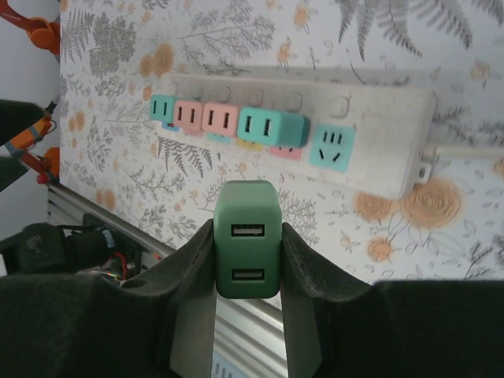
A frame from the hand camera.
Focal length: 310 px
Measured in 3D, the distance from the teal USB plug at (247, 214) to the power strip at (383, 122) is 5.9 inches.
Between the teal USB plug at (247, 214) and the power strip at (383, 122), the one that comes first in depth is the teal USB plug.
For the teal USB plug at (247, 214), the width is 1.0 inches.
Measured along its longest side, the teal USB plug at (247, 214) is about 1.9 inches.
